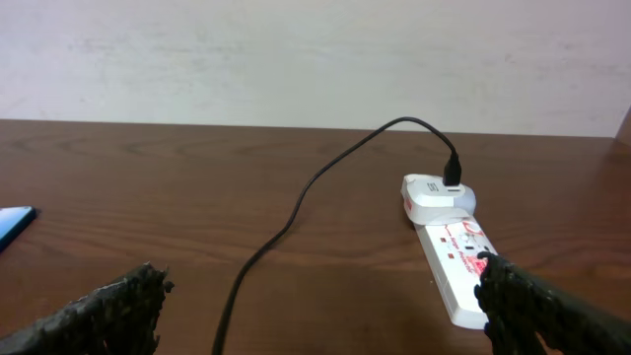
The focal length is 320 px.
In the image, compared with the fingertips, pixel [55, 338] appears lower.
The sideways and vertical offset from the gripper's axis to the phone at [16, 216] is 343 mm left and 123 mm down.
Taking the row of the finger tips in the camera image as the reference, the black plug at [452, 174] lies above it.
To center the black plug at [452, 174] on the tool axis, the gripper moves 148 mm right and 69 mm down.
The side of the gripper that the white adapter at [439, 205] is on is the right.
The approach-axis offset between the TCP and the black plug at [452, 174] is 240 mm.
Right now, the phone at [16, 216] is 436 mm from the gripper tips.
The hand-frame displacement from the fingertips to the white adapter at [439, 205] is 130 mm right, 94 mm down and 218 mm forward.
